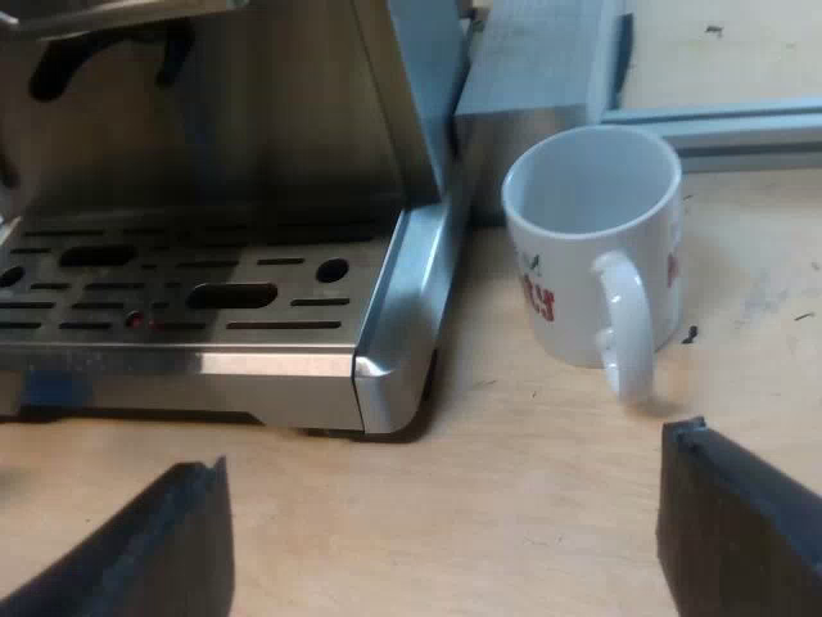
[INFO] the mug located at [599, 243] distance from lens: 34.0 centimetres.
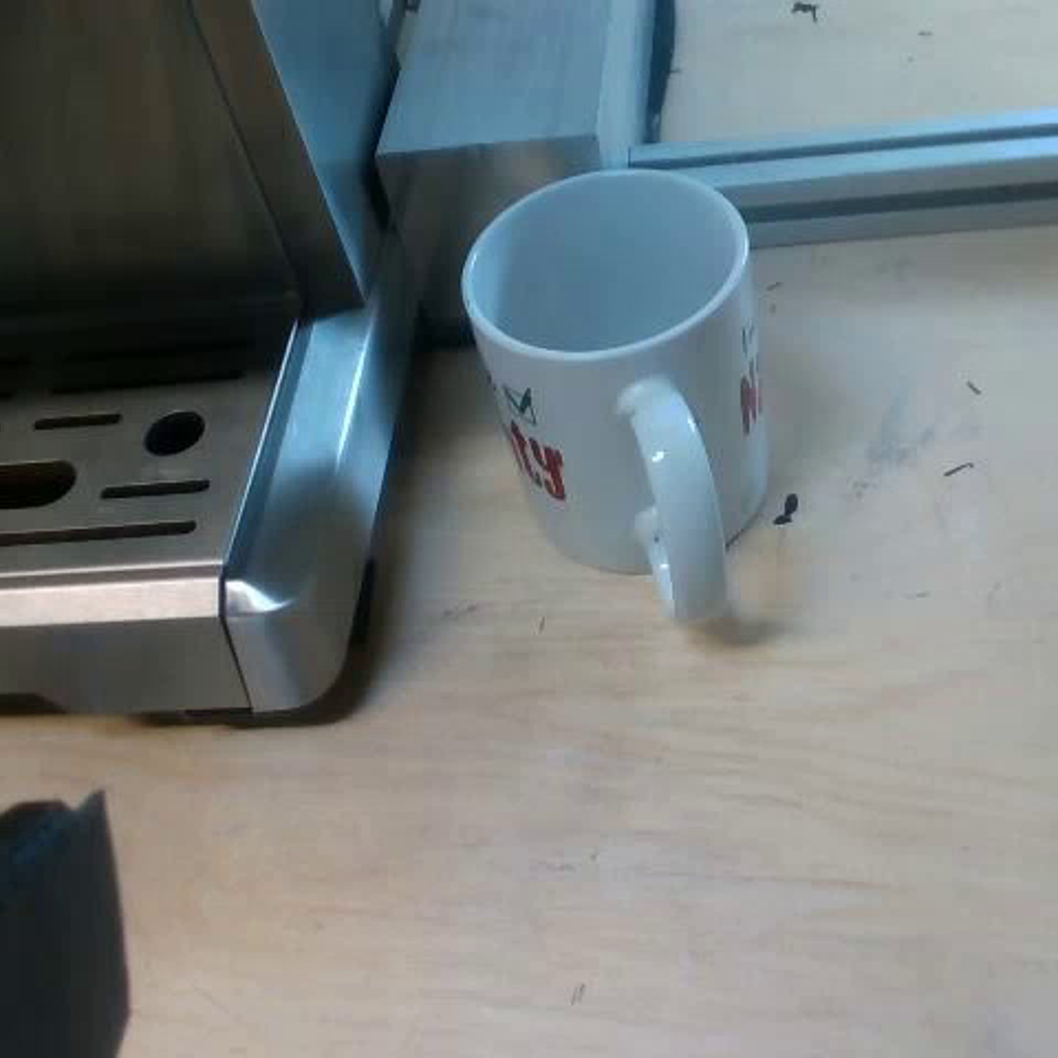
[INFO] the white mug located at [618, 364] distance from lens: 35.0 centimetres.
